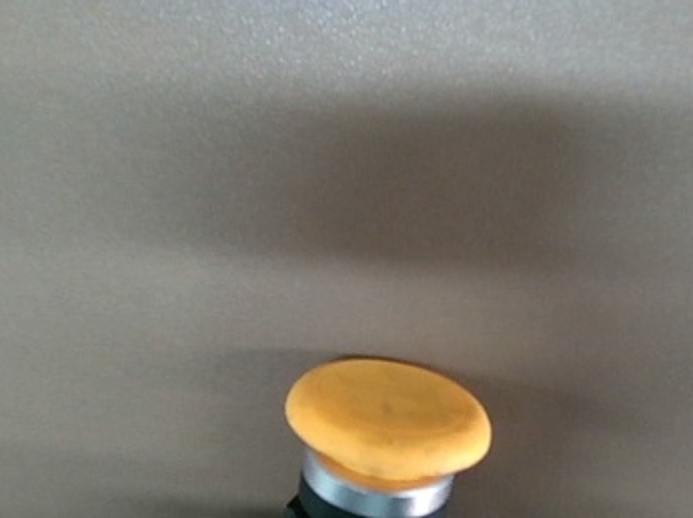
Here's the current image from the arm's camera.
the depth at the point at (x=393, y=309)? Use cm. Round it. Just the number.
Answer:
16
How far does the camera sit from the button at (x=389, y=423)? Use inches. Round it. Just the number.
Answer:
5
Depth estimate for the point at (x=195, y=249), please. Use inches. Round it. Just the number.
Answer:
6
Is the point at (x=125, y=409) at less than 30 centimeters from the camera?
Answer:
Yes
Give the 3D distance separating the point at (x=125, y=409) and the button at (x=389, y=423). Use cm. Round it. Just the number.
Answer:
7
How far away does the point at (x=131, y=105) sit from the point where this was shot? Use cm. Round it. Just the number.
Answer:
16
